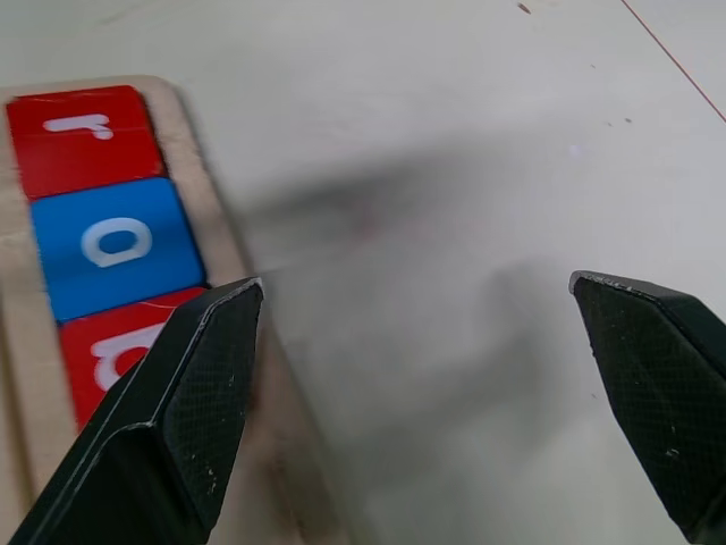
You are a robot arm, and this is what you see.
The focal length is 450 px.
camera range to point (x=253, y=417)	0.10 meters
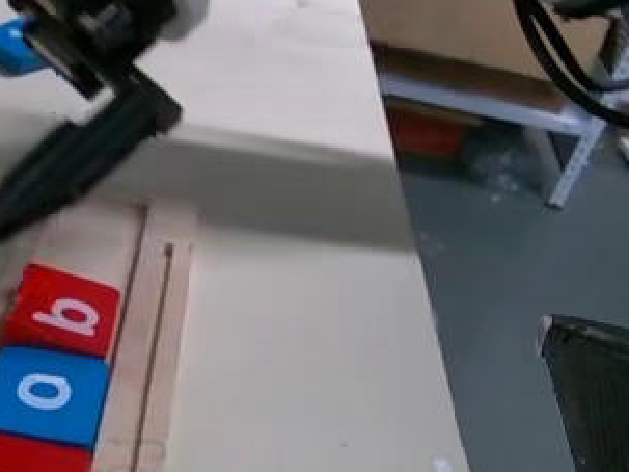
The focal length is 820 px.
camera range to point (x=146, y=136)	0.26 meters
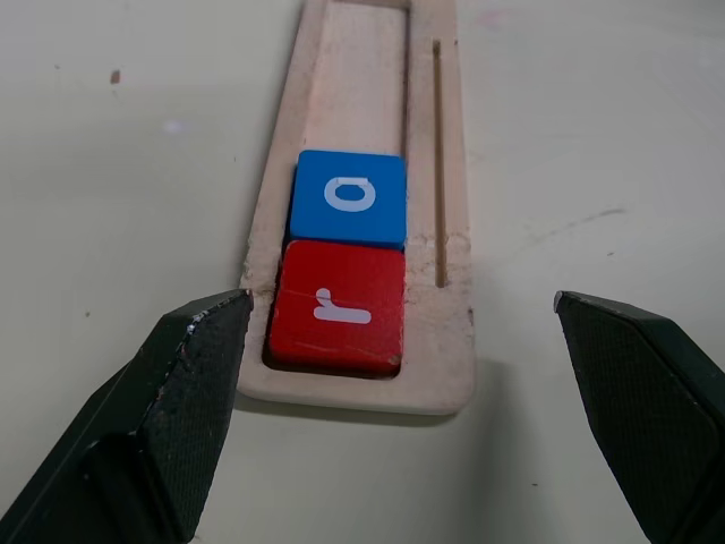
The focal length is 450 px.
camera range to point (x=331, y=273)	0.11 meters
